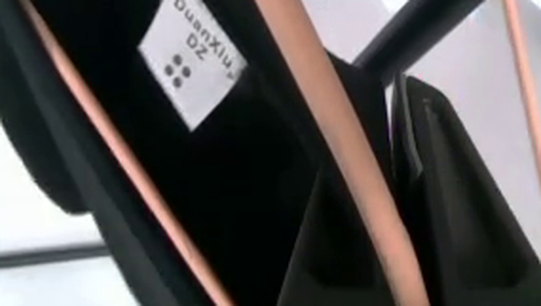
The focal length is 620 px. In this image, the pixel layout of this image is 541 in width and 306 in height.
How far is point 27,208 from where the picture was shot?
1032 millimetres

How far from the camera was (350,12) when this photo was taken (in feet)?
4.205

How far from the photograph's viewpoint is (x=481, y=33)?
136.9 centimetres

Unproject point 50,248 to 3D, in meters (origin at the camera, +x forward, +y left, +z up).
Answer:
(1.022, 0.346, -0.148)

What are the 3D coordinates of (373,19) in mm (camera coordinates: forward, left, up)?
(1303, -222, 290)

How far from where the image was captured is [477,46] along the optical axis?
53.56 inches

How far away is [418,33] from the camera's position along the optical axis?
24.2cm

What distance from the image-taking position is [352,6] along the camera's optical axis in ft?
4.179

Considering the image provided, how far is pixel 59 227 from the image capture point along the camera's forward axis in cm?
103.8

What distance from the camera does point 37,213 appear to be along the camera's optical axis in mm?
1034

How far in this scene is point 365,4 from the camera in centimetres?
128.6
